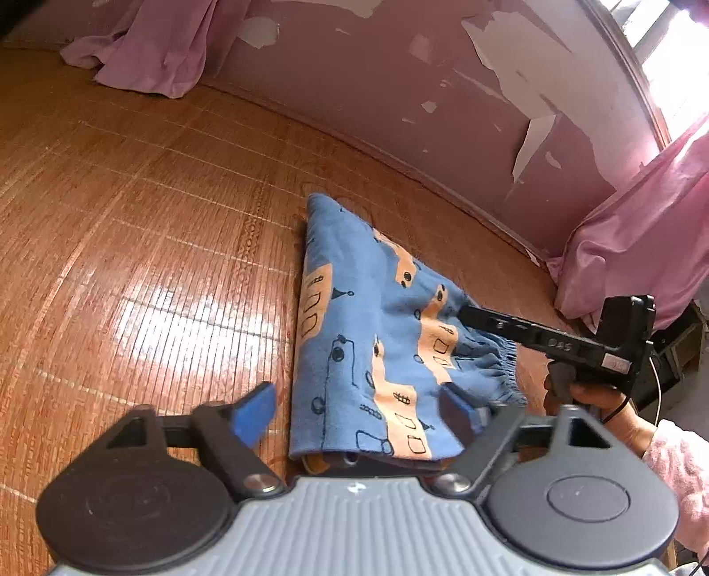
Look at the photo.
- Depth-wise, how much farther is the point at (291, 240) than the point at (288, 455)? Answer in a sentence.
- The range offset of the point at (291, 240) beyond the point at (288, 455) is 11.3 cm.
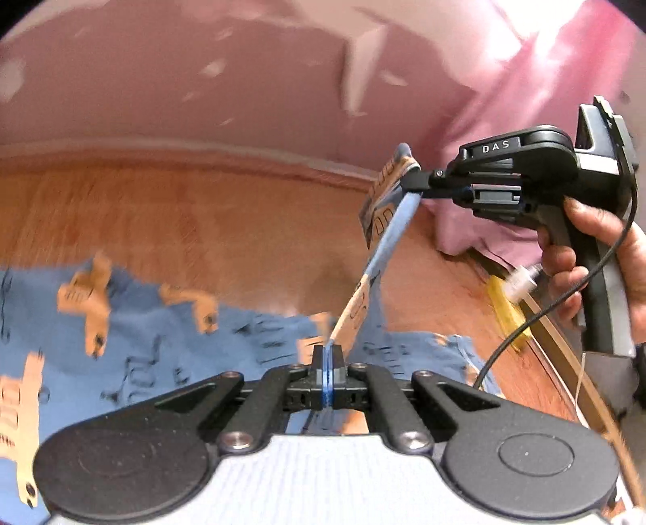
- Depth-wise, how much farther is the point at (329, 291) than the point at (537, 160)? Answer in a sentence.
- The range offset of the point at (329, 291) beyond the point at (537, 160) is 16.4 cm.
